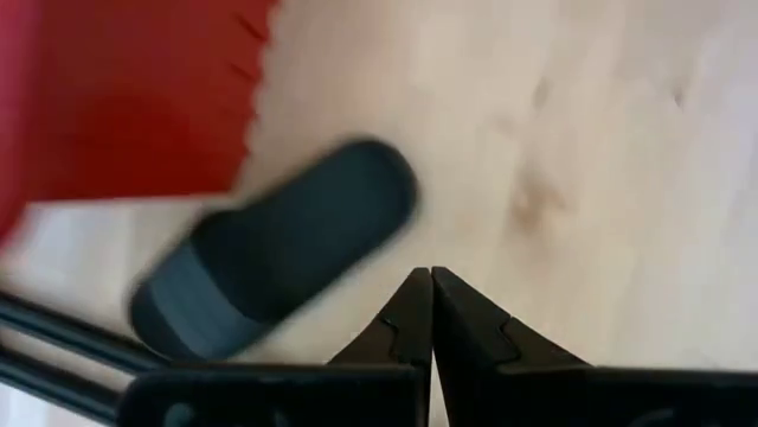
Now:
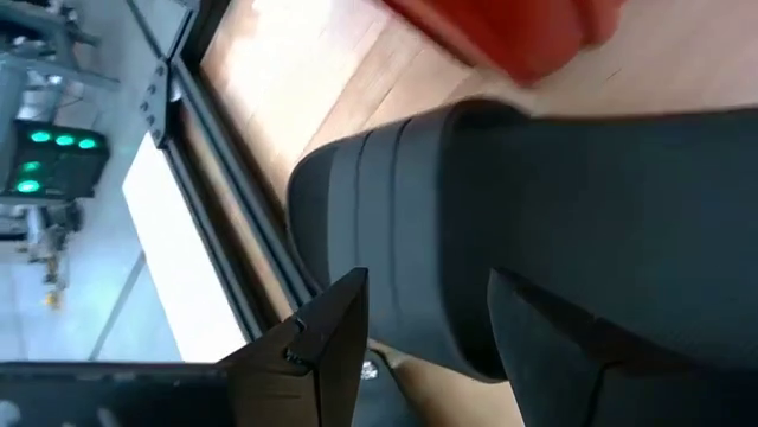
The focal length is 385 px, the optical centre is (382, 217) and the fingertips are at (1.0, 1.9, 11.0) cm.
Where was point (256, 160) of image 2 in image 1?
[84, 320]
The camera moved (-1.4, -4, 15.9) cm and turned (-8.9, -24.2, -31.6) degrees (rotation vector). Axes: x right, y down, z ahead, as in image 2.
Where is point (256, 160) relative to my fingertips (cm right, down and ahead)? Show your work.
In image 1: (84, 320)
Lens distortion: small, but the parallax is too slight for a reliable depth
Depth: about 28.5 cm
Right of the camera = (x - centre x) * depth / focal length = (256 - 382) * 28.5 / 385 = -9.3 cm
Down from the camera = (y - centre y) * depth / focal length = (160 - 217) * 28.5 / 385 = -4.2 cm
From the fingertips = (right, down, depth) - fingertips = (-9.3, -4.2, 28.5) - (1.0, 1.9, 11.0) = (-10.3, -6.1, 17.5) cm
Between the fingers? no
